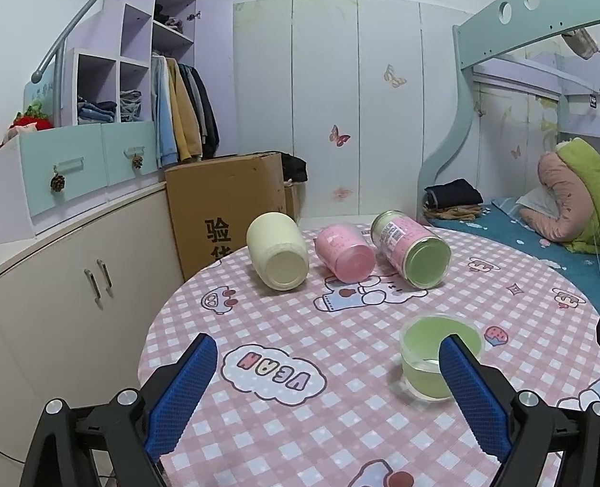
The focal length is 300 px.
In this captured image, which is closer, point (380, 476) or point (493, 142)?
point (380, 476)

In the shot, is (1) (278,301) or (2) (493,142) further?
(2) (493,142)

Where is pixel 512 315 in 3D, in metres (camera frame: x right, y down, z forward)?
(0.233, 0.079, 0.255)

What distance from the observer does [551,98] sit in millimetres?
1321

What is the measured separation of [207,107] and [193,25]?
0.619 meters

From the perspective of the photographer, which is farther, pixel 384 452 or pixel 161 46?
pixel 161 46

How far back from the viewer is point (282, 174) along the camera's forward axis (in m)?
1.376

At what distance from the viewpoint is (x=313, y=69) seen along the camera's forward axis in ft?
5.044

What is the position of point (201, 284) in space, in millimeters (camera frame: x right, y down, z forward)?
(-143, 57, 405)

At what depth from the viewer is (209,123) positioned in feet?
4.950

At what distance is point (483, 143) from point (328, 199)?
1097 millimetres

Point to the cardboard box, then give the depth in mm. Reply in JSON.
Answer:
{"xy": [227, 206], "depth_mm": 1126}

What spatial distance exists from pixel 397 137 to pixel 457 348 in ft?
5.803

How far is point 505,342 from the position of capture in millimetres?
220

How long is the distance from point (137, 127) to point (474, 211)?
5.741ft

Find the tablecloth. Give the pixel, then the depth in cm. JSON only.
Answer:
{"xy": [280, 426], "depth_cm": 17.9}

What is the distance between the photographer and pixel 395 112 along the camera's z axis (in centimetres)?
158.0

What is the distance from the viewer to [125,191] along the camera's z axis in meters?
1.011

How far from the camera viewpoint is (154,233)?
1.059 meters
